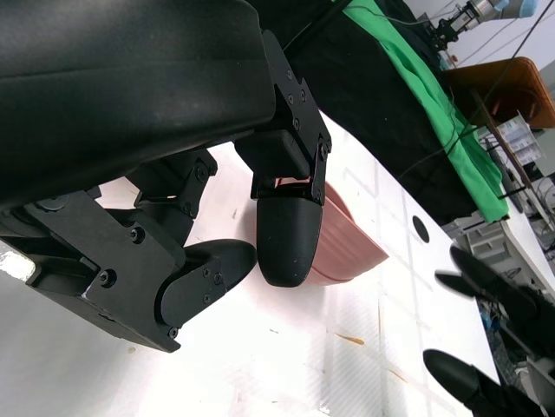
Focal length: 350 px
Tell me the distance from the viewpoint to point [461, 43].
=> 140.7 centimeters
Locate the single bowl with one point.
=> [347, 248]
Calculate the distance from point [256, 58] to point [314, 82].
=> 77.0 centimeters
